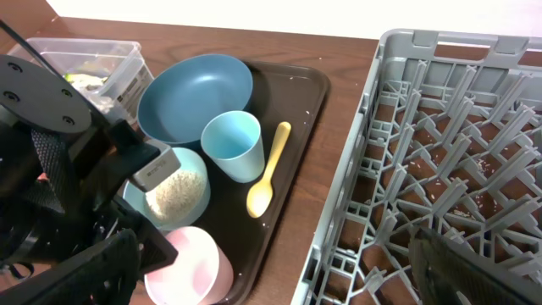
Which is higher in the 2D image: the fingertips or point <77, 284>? the fingertips
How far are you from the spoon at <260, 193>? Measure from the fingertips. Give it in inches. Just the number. 11.2
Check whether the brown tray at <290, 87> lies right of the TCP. yes
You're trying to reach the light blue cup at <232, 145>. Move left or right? left
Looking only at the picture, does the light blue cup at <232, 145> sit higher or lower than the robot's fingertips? higher
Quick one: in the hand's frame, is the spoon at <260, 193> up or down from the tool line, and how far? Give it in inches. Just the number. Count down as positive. 5.5
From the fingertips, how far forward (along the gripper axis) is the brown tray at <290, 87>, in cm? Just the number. 42.2
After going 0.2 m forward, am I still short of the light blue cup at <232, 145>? yes
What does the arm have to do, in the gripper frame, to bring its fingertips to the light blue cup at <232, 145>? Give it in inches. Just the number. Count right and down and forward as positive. (-2.1, 3.3, 11.3)
